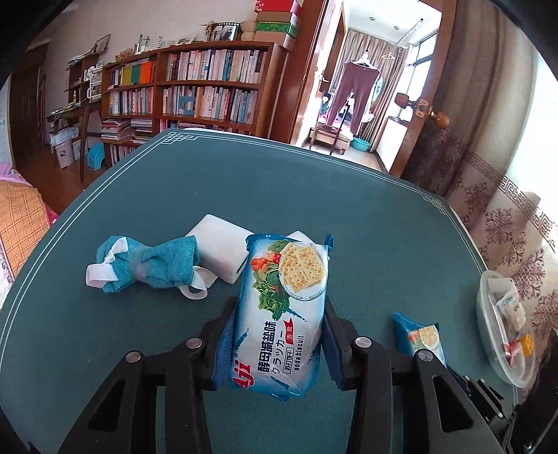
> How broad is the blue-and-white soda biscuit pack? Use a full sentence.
The width of the blue-and-white soda biscuit pack is 1.6 in.
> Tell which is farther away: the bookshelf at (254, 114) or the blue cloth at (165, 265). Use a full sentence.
Between the bookshelf at (254, 114) and the blue cloth at (165, 265), the one lying at greater depth is the bookshelf.
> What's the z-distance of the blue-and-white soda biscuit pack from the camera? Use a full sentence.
The blue-and-white soda biscuit pack appears at a camera distance of 3.7 in.
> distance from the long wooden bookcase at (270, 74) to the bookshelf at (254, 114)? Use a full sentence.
The distance separating the long wooden bookcase at (270, 74) and the bookshelf at (254, 114) is roughly 9.8 in.
